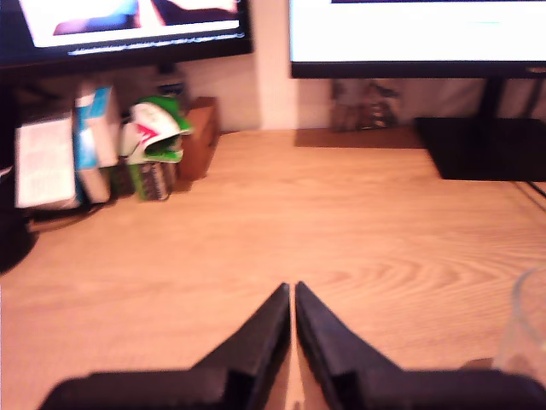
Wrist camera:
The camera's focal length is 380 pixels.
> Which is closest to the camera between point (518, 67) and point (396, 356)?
point (396, 356)
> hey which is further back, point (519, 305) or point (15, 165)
point (15, 165)
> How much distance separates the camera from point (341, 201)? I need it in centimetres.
42.1 centimeters
